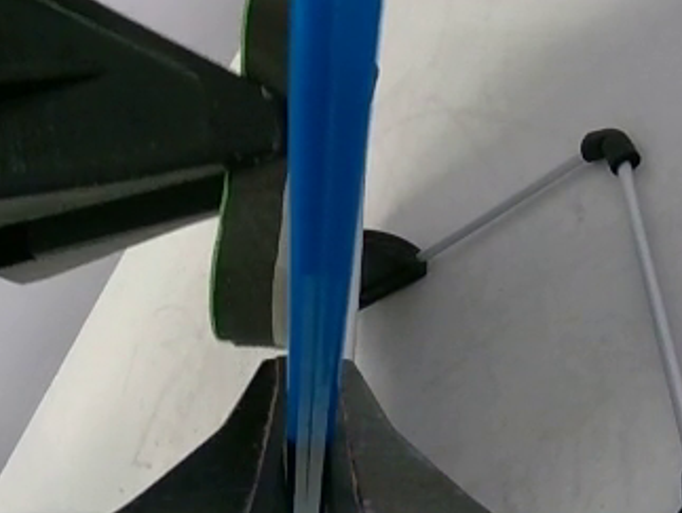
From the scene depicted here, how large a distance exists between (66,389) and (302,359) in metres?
0.665

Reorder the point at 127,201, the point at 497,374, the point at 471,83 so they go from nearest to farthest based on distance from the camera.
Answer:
the point at 127,201
the point at 497,374
the point at 471,83

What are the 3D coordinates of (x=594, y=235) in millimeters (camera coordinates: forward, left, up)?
(300, -91, 7)

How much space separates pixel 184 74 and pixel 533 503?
0.608 ft

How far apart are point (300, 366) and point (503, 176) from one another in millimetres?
281

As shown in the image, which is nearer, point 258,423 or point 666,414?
point 258,423

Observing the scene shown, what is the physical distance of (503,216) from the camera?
346 mm

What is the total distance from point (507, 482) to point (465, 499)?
0.205m

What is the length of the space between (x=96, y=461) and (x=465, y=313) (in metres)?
0.349

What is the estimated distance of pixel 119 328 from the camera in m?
0.668

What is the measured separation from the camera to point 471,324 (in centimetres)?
33.0

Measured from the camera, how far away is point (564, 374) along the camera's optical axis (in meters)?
0.281

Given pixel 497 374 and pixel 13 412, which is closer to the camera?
pixel 497 374

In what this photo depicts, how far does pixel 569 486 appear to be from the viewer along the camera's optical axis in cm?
25.8

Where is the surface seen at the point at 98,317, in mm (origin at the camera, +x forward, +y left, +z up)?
(724, 216, -55)

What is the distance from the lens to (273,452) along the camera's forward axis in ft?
0.322

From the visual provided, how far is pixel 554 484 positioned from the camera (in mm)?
263

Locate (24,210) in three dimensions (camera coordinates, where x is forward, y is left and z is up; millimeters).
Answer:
(154, 60, 9)

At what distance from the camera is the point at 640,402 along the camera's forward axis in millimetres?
253

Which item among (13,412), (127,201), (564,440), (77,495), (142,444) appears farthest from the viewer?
(13,412)

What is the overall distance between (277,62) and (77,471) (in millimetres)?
512

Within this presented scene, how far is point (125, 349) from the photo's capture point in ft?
2.066

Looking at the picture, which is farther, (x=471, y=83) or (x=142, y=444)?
(x=142, y=444)
